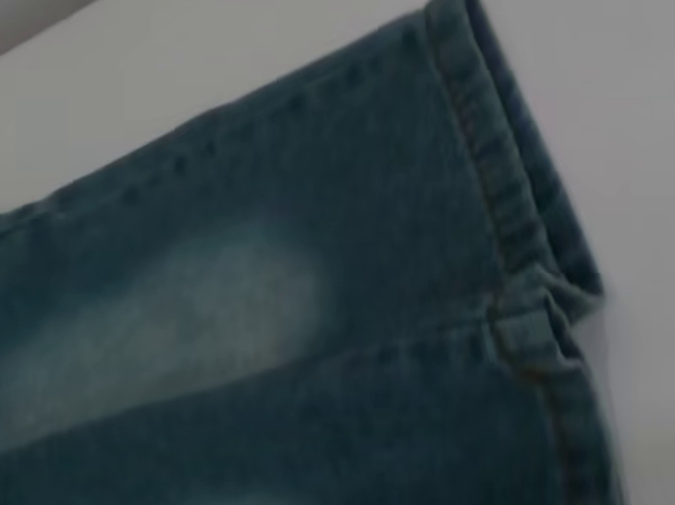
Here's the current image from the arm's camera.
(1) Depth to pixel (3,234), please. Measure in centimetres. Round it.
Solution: about 46 cm
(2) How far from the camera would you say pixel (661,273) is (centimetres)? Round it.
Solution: about 28 cm
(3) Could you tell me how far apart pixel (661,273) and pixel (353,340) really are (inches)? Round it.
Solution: about 4 in
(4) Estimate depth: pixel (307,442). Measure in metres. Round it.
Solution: about 0.31 m
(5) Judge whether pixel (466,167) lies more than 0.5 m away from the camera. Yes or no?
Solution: no
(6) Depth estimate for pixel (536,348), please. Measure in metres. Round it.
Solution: about 0.26 m
